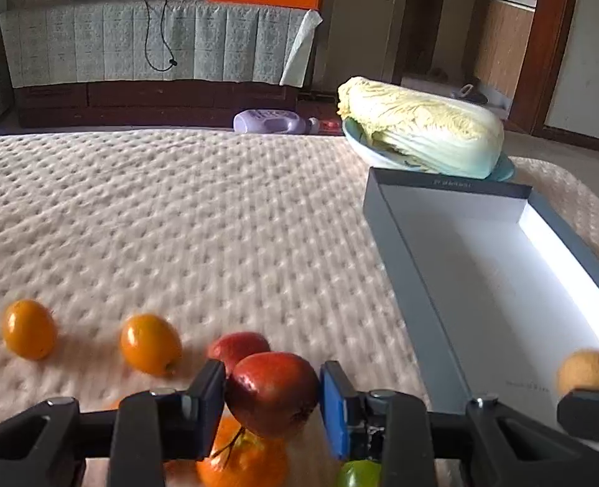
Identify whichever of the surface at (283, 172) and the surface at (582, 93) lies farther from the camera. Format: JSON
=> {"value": "surface at (582, 93)"}
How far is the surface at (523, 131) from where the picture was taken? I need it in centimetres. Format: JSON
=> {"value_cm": 257.3}
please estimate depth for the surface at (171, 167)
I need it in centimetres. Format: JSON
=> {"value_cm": 44.4}
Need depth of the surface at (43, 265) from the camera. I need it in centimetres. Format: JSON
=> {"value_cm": 29.7}
